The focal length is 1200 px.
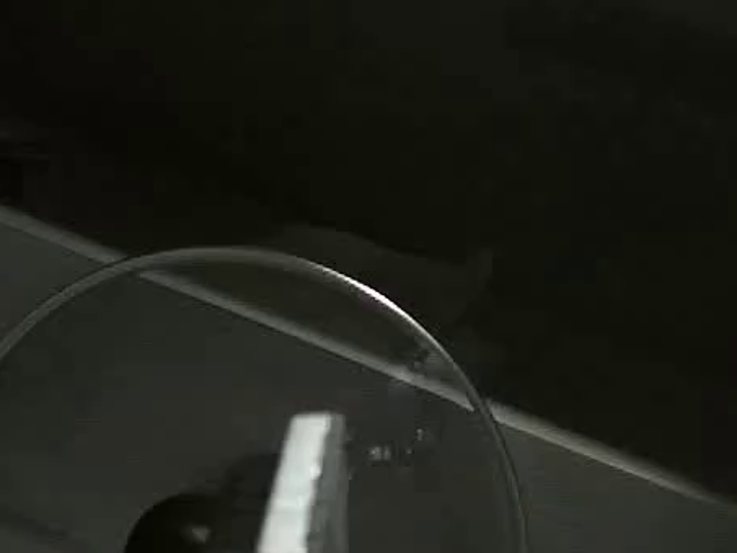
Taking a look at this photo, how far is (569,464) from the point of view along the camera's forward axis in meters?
0.471

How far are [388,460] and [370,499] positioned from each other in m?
0.018

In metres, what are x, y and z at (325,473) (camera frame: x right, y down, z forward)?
(-0.005, 0.023, 0.138)

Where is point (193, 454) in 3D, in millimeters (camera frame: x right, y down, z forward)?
(-73, 75, 503)

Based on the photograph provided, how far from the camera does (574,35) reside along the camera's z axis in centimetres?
48.0

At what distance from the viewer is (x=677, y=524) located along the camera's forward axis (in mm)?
464

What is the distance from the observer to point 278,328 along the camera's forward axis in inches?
19.35

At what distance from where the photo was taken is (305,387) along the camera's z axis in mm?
490

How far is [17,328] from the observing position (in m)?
0.511

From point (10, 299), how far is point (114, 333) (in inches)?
1.95

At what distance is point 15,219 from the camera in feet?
1.701

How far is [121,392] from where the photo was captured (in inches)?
20.03

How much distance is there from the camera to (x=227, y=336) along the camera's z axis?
497mm

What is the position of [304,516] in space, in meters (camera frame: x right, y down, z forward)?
(-0.007, 0.026, 0.129)
